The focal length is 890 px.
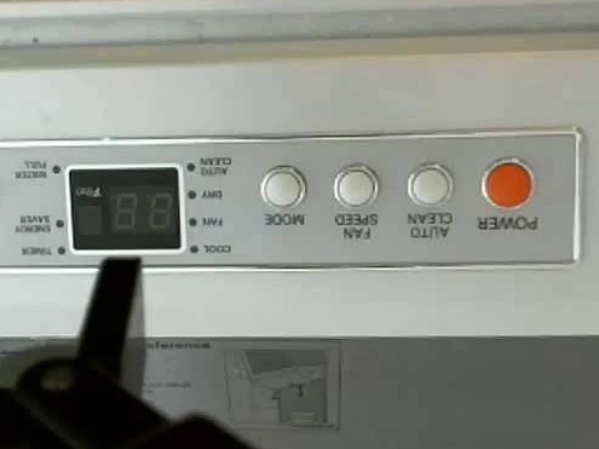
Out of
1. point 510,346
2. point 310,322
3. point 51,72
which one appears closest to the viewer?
point 51,72

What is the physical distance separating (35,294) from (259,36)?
126mm

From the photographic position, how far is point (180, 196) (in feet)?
1.041

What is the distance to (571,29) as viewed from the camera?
0.317 m

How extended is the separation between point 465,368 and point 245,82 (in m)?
0.149

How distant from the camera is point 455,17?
31.5 centimetres

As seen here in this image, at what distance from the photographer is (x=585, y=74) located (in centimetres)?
30.9

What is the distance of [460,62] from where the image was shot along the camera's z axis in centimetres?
30.8

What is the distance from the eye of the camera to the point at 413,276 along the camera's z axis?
0.326 m

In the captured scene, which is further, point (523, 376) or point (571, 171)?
point (523, 376)

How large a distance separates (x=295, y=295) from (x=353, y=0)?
108mm

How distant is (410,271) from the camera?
0.325 meters

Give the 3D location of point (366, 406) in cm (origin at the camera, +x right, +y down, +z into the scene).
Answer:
(2.7, 7.6, 38.3)

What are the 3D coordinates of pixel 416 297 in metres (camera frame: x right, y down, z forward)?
(0.042, 0.026, 0.328)

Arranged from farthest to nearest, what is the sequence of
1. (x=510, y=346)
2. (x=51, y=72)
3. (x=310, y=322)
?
(x=510, y=346) → (x=310, y=322) → (x=51, y=72)

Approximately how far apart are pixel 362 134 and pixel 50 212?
116 millimetres

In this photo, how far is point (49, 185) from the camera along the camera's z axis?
1.037ft

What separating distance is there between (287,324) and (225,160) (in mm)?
65

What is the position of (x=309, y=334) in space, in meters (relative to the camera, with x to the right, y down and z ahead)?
(0.003, 0.040, 0.330)

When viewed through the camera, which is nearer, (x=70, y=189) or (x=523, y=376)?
(x=70, y=189)

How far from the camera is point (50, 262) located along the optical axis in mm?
322

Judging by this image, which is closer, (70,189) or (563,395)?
(70,189)

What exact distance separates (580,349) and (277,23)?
0.568ft
